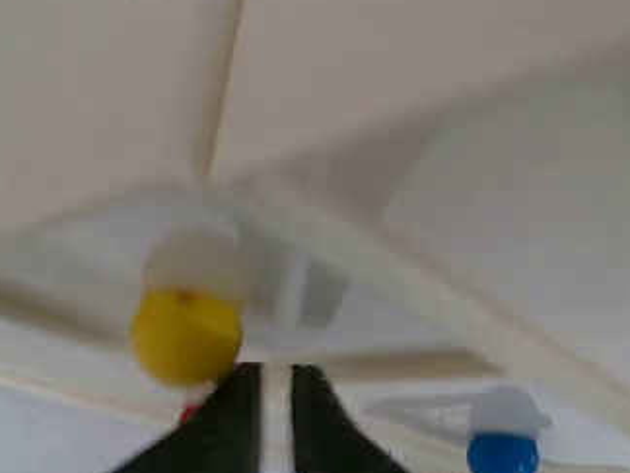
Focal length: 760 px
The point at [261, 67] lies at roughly 80 mm from the camera.
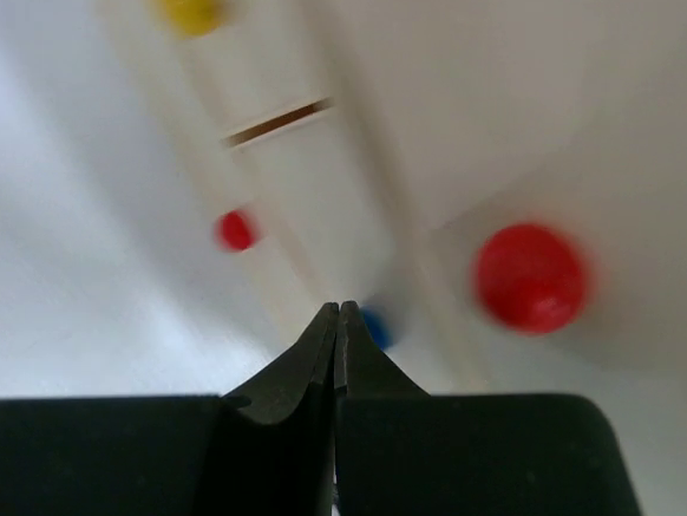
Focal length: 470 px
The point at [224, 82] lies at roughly 145 mm from the camera.
